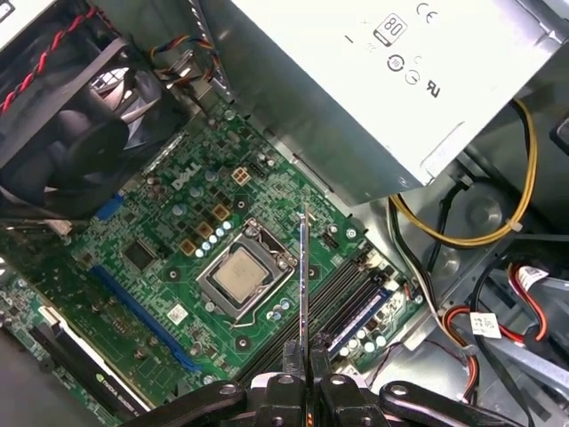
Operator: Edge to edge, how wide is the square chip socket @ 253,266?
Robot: 0.066 metres
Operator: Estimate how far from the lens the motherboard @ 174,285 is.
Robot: 0.273 metres
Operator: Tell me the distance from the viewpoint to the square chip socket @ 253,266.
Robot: 0.267 metres
